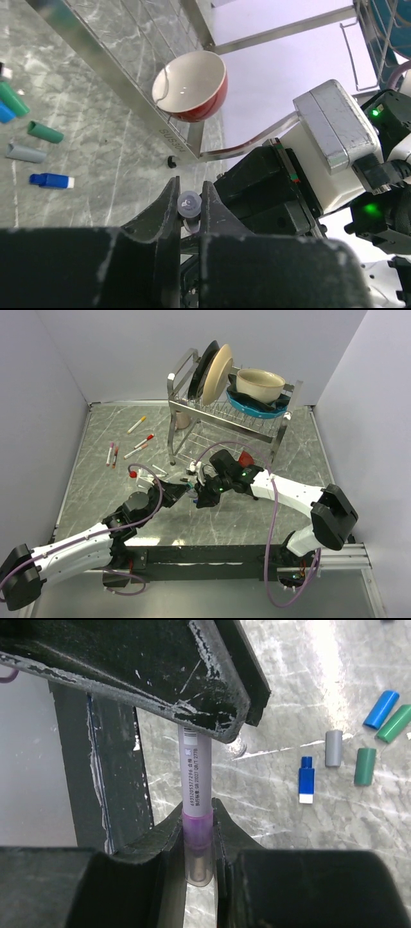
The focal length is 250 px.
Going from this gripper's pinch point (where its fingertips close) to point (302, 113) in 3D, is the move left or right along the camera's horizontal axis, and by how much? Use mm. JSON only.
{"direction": "right", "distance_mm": 55}

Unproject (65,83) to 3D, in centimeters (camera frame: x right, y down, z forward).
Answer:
(-15.4, -8.0, 27.6)

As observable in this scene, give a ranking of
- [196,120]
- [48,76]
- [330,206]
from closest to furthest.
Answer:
[330,206] → [48,76] → [196,120]

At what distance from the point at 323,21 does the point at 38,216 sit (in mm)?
529

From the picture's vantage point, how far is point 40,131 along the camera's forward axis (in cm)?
23.5

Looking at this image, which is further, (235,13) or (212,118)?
(235,13)

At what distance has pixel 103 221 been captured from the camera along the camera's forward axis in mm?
304

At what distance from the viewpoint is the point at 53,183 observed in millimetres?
239

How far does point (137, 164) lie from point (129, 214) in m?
0.074

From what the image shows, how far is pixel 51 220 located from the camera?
245mm

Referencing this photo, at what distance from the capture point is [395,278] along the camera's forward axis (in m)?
0.388

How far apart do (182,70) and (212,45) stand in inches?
6.99

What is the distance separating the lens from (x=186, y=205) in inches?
4.04

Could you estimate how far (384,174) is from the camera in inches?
4.45

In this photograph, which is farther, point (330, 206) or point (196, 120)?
point (196, 120)

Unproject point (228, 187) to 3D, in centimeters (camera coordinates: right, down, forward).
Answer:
(1.8, 2.3, 18.2)

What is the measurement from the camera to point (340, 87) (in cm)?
12.1

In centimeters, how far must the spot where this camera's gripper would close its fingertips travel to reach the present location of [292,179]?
6.5

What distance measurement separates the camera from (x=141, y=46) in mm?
418

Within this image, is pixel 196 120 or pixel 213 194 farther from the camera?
pixel 196 120

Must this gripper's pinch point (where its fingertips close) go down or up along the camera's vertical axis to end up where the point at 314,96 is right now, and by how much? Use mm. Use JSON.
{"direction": "up", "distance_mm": 48}

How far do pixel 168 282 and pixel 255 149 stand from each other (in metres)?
0.121

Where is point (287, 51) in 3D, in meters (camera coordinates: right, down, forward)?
(0.247, -0.311, 0.747)

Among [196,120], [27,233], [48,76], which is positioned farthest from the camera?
[196,120]

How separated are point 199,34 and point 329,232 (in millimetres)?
602

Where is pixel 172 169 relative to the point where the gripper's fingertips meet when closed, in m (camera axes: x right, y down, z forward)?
(-0.053, 0.009, 0.318)

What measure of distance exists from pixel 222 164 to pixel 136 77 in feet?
1.286
